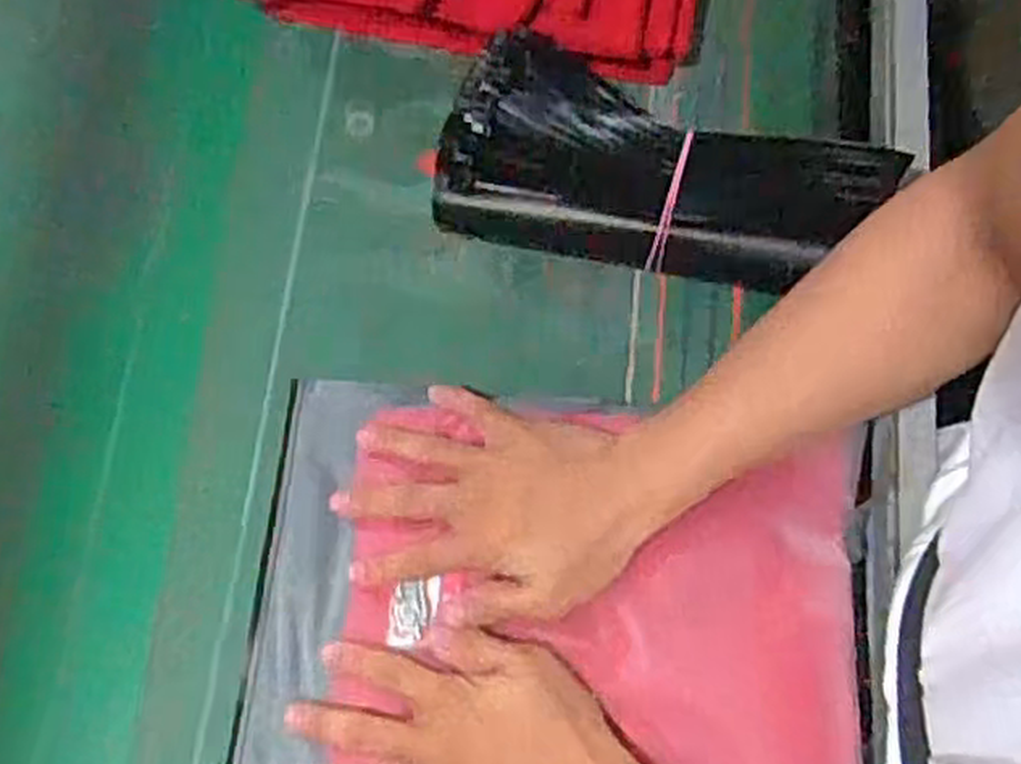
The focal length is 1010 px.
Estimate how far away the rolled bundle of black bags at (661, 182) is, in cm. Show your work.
Endpoints: (459, 88), (867, 218)
Physical span ≈ 25.4 cm
Apparent span = √((867 − 459)² + (218 − 88)²) = 428 px
Distance from the camera = focal length × physical span ÷ apparent span = 1010 × 25.4 ÷ 428 = 59.9 cm
